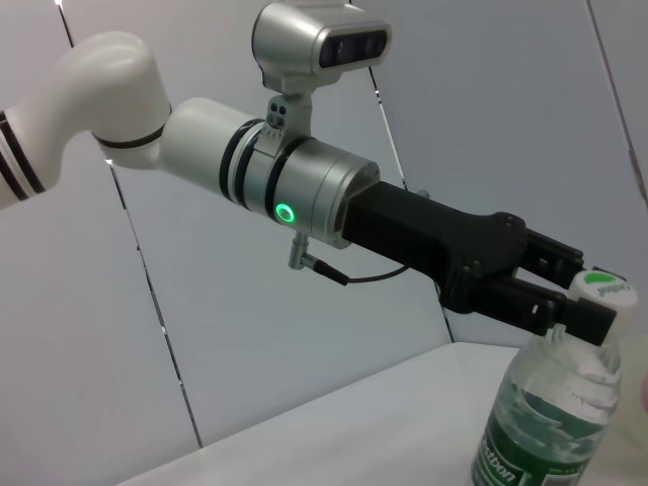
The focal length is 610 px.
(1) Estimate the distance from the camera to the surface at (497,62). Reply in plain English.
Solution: 700 mm.
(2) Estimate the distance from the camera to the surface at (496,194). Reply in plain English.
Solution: 766 mm.
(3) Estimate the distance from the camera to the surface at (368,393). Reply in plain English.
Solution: 811 mm.
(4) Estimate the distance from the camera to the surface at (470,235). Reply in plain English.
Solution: 349 mm.
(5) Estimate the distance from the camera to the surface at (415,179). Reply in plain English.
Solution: 919 mm.
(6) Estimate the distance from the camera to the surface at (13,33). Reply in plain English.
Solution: 772 mm.
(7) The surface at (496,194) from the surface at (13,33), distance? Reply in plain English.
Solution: 636 mm
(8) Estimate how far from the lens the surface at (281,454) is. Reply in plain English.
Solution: Looks like 685 mm.
